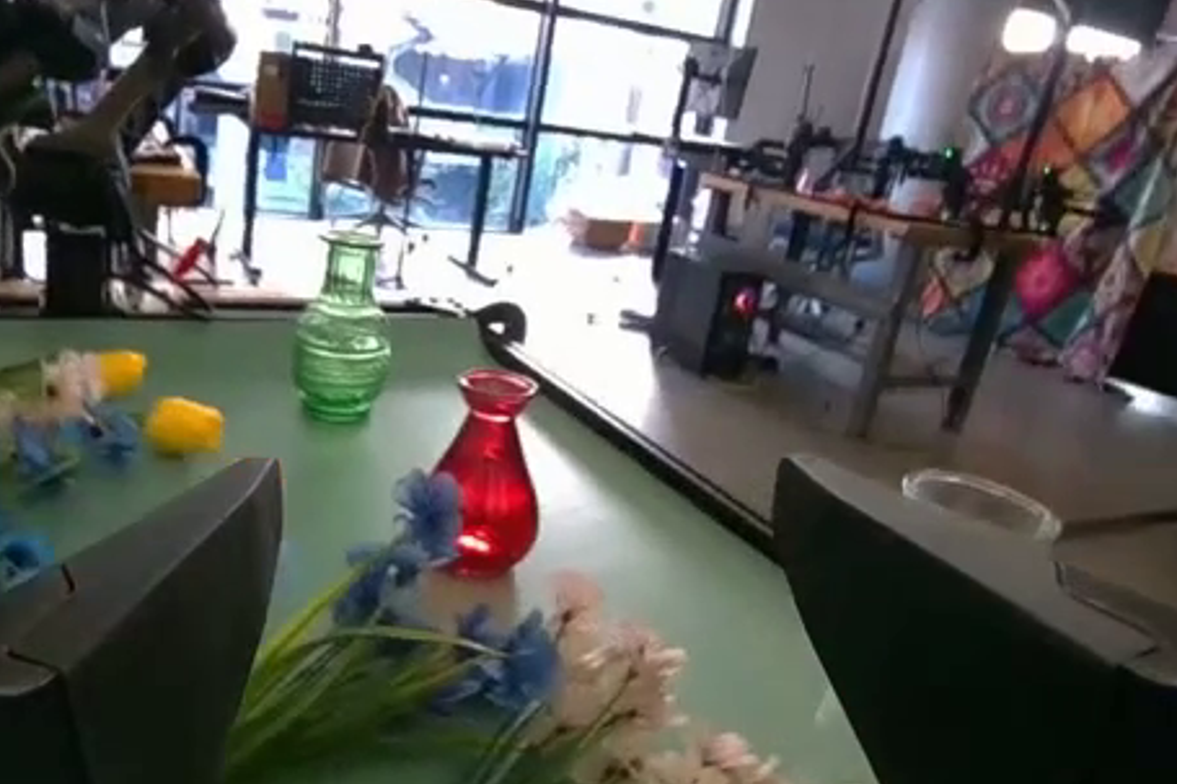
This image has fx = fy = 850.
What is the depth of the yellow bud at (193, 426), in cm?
52.1
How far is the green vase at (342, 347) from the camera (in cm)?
61.2
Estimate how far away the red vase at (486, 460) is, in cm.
45.4
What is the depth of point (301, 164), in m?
4.168
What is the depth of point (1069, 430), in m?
3.615
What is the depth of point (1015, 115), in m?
3.928
